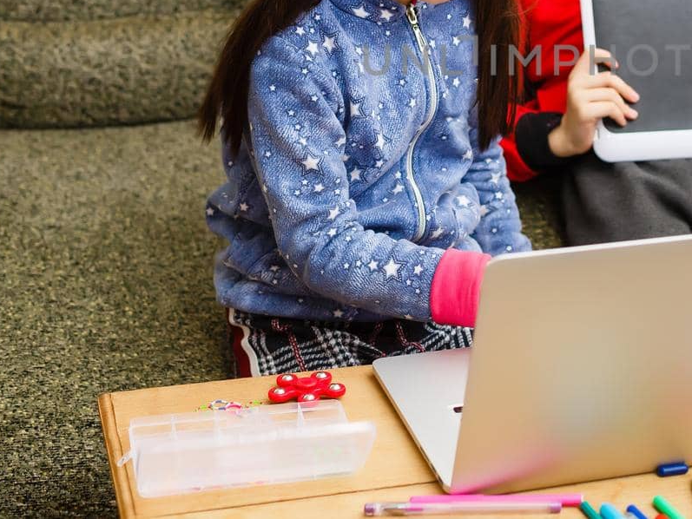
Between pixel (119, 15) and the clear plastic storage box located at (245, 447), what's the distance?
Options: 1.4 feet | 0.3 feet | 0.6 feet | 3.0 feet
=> 3.0 feet
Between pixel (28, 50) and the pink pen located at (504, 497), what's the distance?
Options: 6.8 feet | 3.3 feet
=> 3.3 feet
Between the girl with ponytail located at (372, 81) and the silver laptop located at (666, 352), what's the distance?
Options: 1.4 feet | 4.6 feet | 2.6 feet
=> 1.4 feet
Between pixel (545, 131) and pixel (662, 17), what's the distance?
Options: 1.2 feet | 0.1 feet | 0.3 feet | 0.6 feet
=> 0.6 feet
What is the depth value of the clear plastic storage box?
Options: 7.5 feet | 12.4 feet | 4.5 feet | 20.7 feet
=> 4.5 feet
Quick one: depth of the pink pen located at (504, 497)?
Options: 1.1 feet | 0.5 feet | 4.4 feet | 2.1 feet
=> 4.4 feet
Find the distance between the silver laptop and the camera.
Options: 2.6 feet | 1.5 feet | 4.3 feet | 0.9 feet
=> 4.3 feet
